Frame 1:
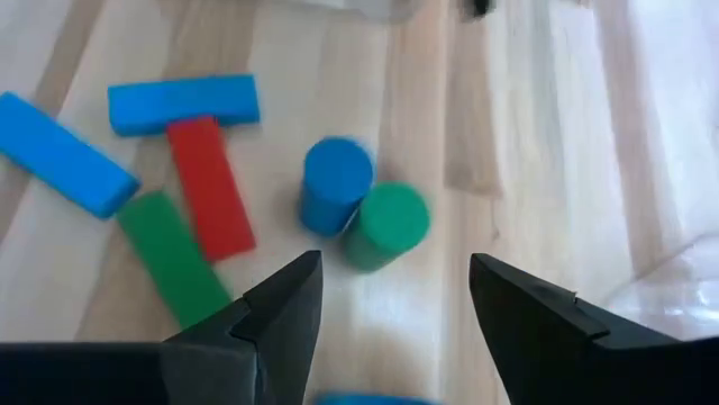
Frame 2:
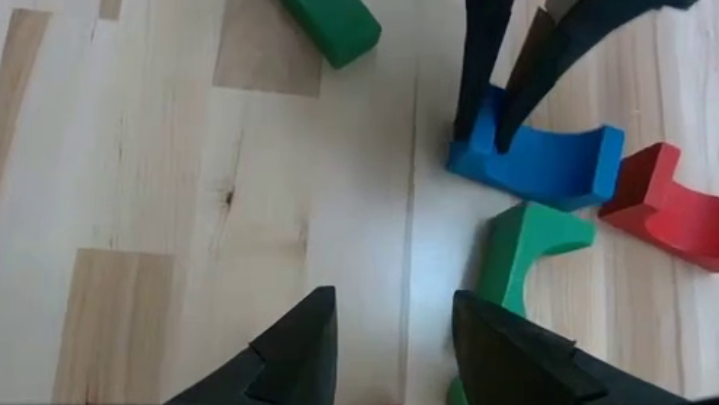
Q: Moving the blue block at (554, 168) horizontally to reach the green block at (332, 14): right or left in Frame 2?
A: Left.
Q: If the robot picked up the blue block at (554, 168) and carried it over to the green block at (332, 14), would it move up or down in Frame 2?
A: Up.
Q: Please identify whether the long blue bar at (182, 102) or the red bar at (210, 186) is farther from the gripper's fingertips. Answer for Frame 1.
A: The long blue bar.
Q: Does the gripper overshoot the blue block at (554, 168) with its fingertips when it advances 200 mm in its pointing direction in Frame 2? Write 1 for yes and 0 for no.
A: 1
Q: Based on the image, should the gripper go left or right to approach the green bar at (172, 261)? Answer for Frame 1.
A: Left.
